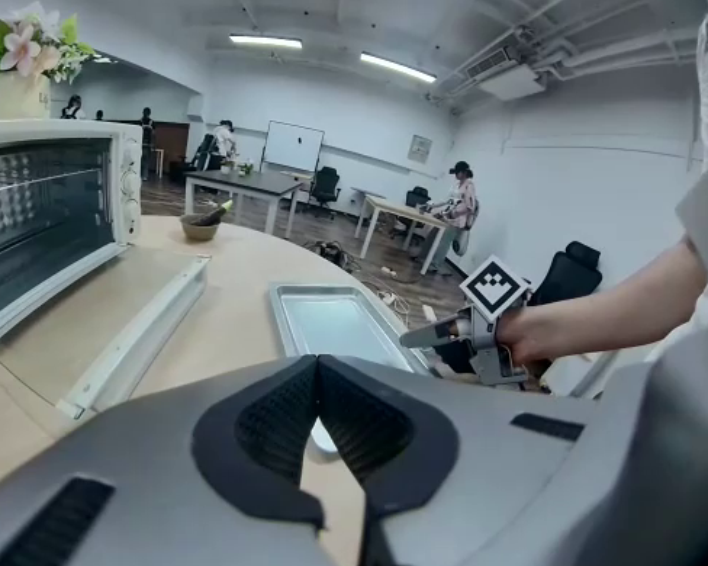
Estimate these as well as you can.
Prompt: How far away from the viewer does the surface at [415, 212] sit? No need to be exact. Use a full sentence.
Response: From the viewpoint of this photo, the surface at [415, 212] is 277cm away.

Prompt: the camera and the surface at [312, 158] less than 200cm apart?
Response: Nope

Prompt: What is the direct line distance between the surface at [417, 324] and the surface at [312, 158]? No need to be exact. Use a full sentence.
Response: The 3D distance between the surface at [417, 324] and the surface at [312, 158] comes to 396cm.

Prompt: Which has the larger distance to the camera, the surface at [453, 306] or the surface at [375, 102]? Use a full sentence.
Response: Looking at the surface at [453, 306] and the surface at [375, 102], the one further back is the surface at [375, 102].

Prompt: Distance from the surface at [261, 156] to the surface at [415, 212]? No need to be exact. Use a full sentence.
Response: The Euclidean distance from the surface at [415, 212] to the surface at [261, 156] measures 355cm.

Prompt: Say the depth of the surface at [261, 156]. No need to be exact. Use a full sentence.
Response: The depth of the surface at [261, 156] is 396cm.

